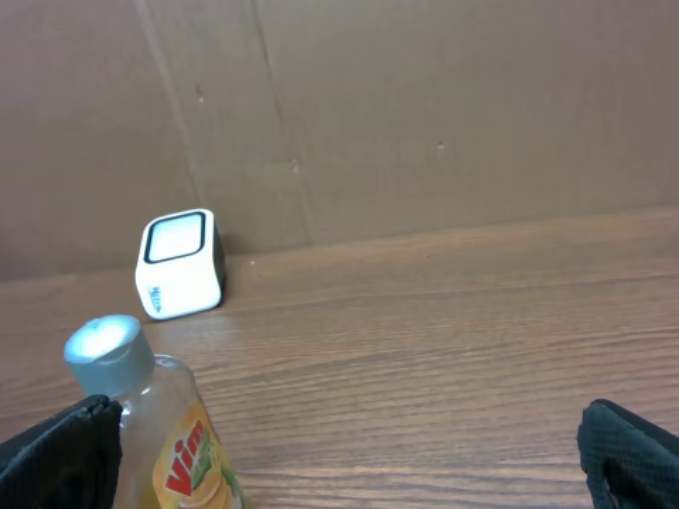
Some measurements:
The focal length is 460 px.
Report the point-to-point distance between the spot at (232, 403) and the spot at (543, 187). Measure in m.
0.447 m.
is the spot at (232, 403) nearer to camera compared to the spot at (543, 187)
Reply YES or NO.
YES.
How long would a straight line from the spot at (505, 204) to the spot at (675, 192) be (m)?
0.205 m.
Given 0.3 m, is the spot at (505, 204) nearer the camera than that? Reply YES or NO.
NO.
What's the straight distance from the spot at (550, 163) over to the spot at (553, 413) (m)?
0.351 m.
